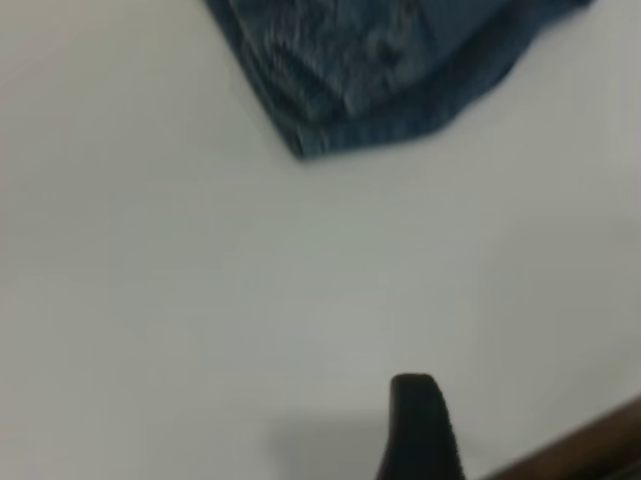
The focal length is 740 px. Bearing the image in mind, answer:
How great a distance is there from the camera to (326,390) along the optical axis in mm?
545

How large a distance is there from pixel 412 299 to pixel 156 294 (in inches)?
7.56

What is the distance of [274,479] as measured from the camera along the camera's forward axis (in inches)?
20.97

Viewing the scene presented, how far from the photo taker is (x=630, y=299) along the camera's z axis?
0.558 meters

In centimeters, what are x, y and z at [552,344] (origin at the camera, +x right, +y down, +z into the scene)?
(17.2, 7.8, 55.3)

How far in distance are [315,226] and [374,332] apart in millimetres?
92

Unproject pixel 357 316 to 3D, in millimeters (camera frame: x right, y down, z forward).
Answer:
(28, 58, 556)

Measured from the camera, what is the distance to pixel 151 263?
0.550 m

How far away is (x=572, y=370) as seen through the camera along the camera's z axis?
550mm

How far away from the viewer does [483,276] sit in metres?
0.563

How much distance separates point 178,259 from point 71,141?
11.6cm

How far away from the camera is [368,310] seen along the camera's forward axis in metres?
0.557

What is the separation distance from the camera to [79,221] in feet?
1.786

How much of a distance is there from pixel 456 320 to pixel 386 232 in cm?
8.5
